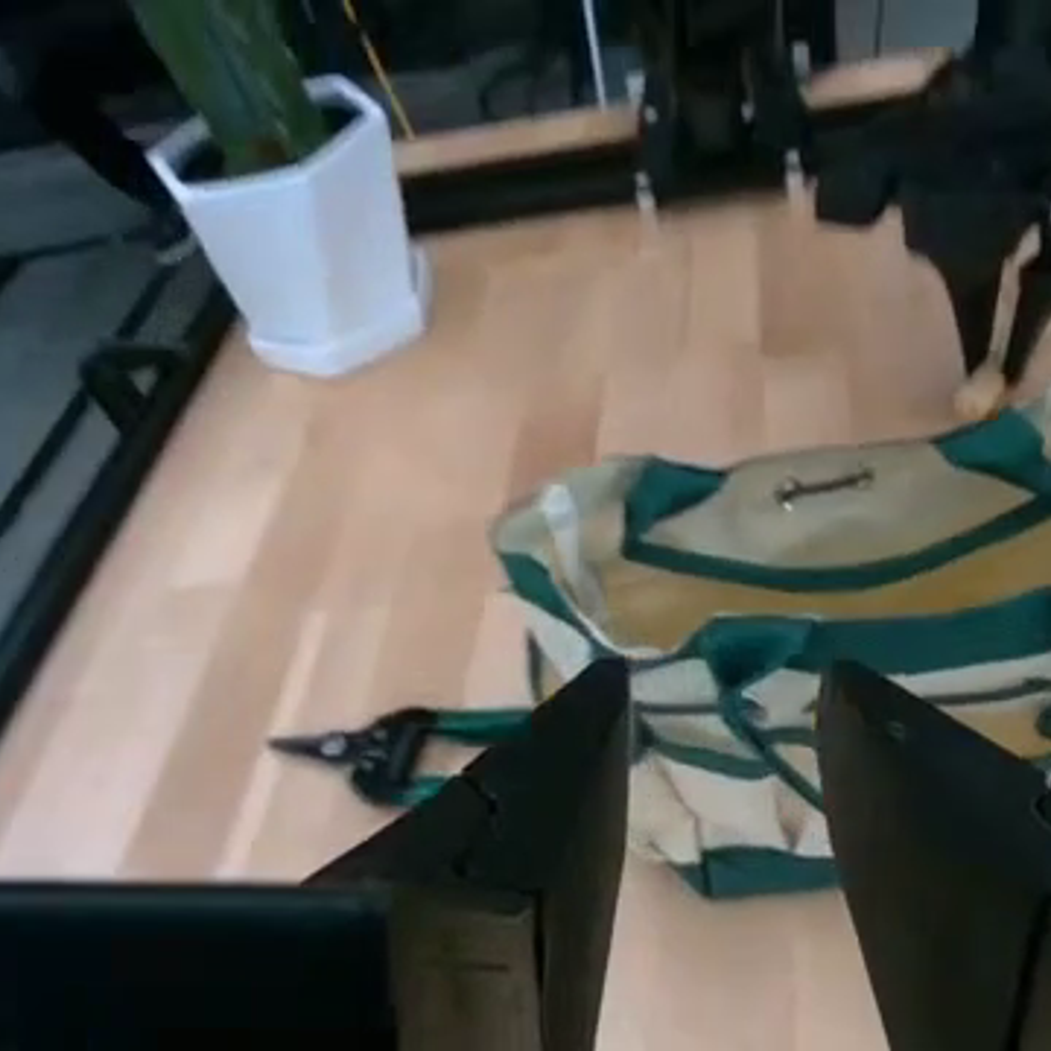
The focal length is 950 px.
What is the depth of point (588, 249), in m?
0.689
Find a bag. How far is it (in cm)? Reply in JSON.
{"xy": [996, 559], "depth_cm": 30.3}
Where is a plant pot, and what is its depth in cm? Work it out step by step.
Pixel: (296, 229)
Edge pixels: (218, 272), (396, 183)
Size in the image = √((396 - 218)² + (272 - 183)²) = 199 px
Physical size ≈ 12.3 cm
Distance from the camera = focal length · physical size / size in the image = 950 · 12.3 / 199 = 58.7 cm
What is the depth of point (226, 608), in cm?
50.7
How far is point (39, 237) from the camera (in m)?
3.127
